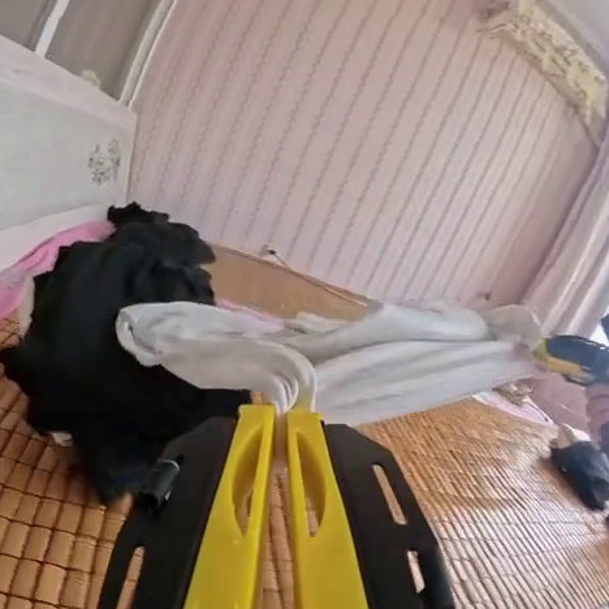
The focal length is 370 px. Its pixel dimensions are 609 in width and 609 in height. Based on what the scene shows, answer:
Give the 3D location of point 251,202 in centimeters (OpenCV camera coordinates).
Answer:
(-27.0, -54.5, 192.9)

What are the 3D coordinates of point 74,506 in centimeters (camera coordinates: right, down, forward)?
(-25.3, 20.5, 30.6)

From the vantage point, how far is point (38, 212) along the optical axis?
90.4 cm

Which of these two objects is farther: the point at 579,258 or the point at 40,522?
the point at 579,258

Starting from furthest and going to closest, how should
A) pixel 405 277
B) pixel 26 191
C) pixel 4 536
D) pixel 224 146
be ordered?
pixel 405 277 → pixel 224 146 → pixel 26 191 → pixel 4 536

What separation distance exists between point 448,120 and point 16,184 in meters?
2.106

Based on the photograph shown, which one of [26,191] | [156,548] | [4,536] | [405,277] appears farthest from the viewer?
[405,277]

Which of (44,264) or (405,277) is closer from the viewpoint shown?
(44,264)

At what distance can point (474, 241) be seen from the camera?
2246 mm

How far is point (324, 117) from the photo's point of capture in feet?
6.085

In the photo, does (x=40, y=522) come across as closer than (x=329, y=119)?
Yes

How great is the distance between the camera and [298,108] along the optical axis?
71.25 inches

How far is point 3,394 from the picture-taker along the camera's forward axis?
40.5cm

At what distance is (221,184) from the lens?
1.857 m

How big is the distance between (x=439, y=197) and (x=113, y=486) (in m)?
2.221

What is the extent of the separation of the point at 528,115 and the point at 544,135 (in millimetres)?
180

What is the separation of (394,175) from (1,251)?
188.4 centimetres

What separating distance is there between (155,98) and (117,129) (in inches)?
14.35

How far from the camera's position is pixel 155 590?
1.99 inches

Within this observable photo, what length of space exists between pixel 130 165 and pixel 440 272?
1.871 m

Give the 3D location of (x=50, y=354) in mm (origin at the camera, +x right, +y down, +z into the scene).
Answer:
(-257, 37, 316)

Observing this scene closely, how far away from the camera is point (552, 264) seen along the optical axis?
7.039 feet

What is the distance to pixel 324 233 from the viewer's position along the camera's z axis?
2076 millimetres
